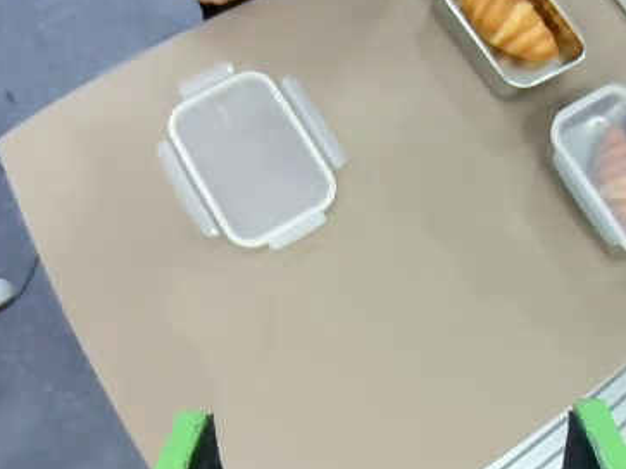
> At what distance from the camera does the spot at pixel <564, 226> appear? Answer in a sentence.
Looking through the camera, the spot at pixel <564, 226> is about 67 cm away.
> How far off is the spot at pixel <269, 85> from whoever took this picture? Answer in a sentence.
The range from the camera to the spot at pixel <269, 85> is 69 cm.
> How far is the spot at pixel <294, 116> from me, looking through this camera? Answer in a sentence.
The estimated depth of the spot at pixel <294, 116> from the camera is 69 cm.
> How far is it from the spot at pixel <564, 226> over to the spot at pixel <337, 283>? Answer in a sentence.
The vector from the spot at pixel <564, 226> to the spot at pixel <337, 283> has a length of 27 cm.
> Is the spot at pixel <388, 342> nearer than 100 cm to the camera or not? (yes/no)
yes
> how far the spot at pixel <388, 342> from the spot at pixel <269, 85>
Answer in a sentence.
The spot at pixel <388, 342> and the spot at pixel <269, 85> sit about 31 cm from each other.
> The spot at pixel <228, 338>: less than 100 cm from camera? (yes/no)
yes
